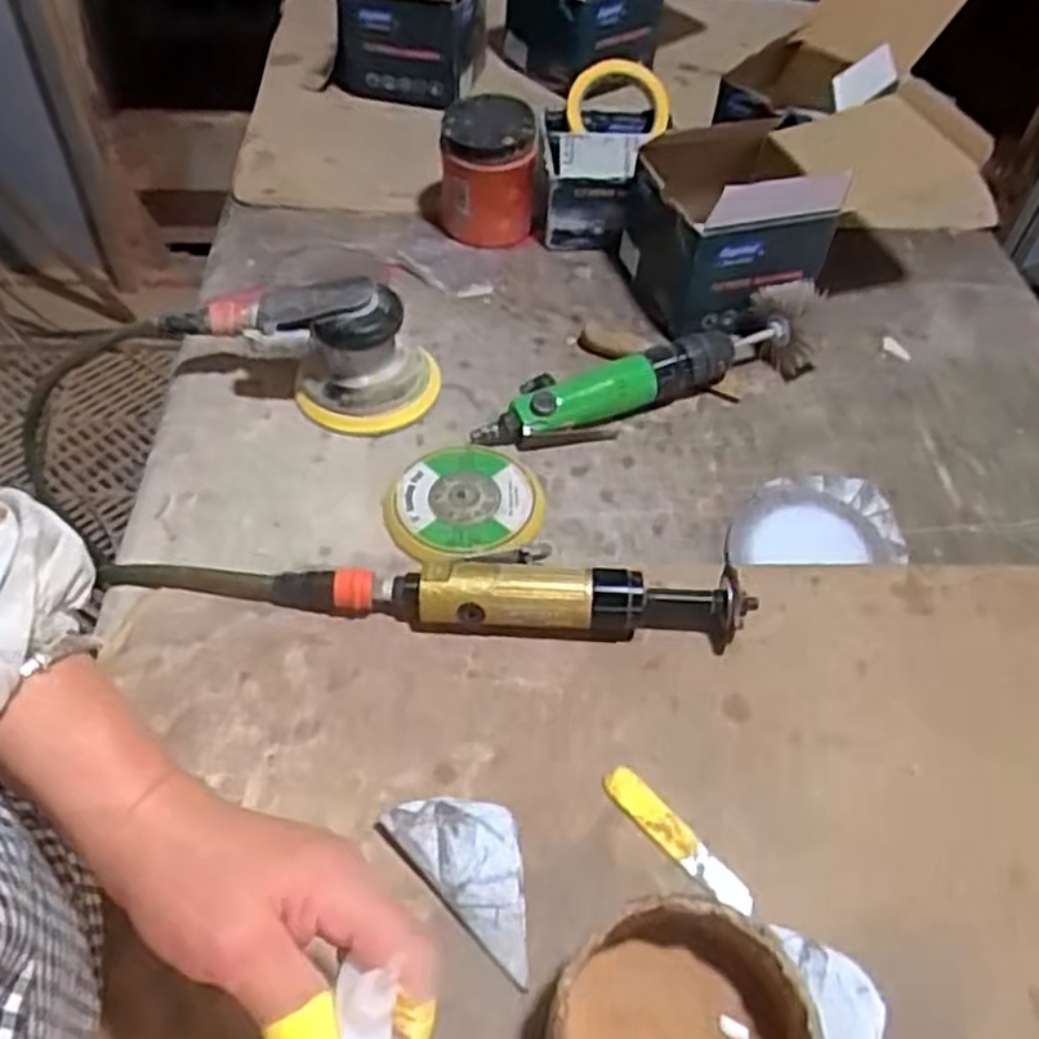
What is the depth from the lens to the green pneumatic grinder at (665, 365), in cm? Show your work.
Edges: (471, 432), (809, 341)
True size across the line of sight ≈ 28.5 cm
Size in pixels = √((809 − 471)² + (432 − 341)²) = 350 px
Focal length ≈ 900 px
Depth = focal length × true size / size in pixels = 900 × 28.5 / 350 = 73.3 cm
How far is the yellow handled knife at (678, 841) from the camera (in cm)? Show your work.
Edges: (608, 772), (752, 916)
True size across the line of sight ≈ 11.5 cm
Size in pixels = √((752 − 608)² + (916 − 772)²) = 204 px
Depth = focal length × true size / size in pixels = 900 × 11.5 / 204 = 50.7 cm
